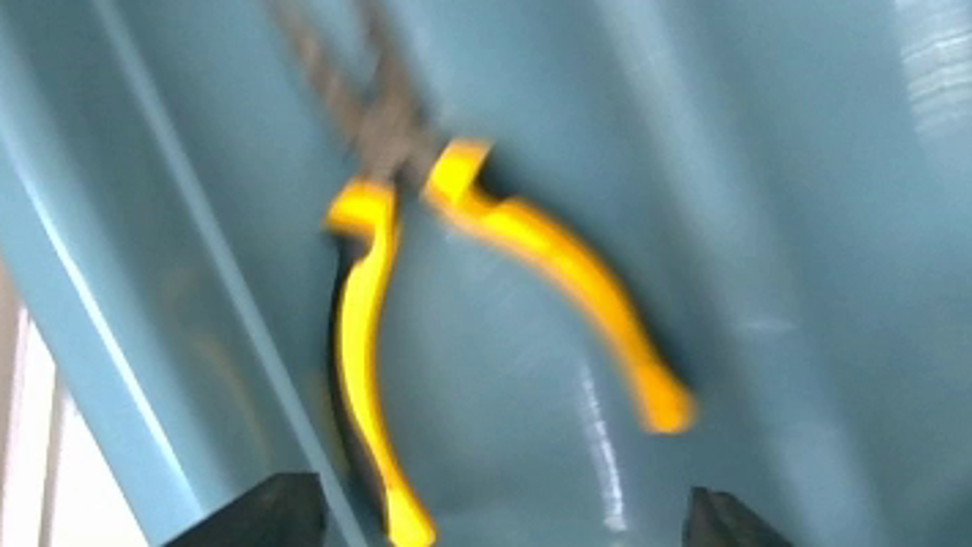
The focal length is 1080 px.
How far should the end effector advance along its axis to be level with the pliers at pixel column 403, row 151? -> About 13.4 cm, forward only.
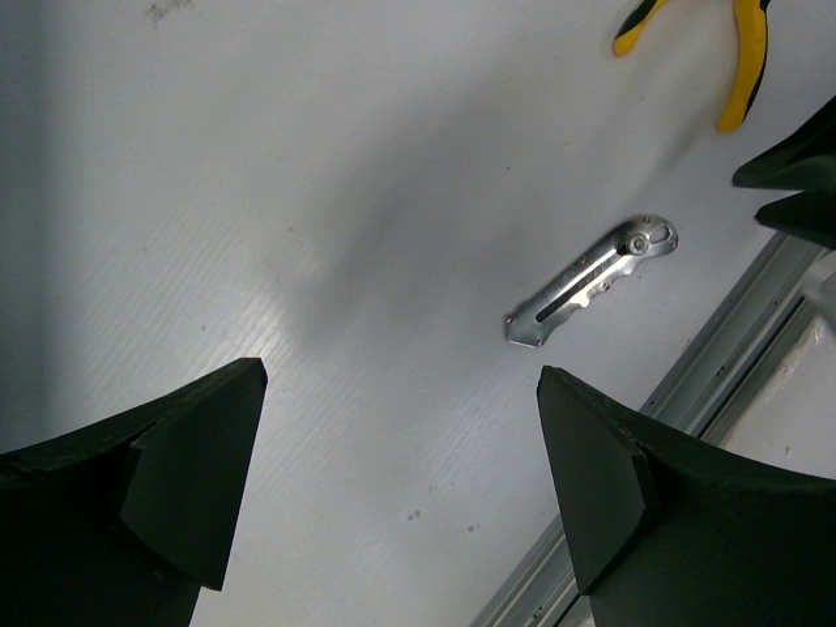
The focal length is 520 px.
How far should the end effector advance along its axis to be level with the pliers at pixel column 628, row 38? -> About 25.1 cm, forward only.
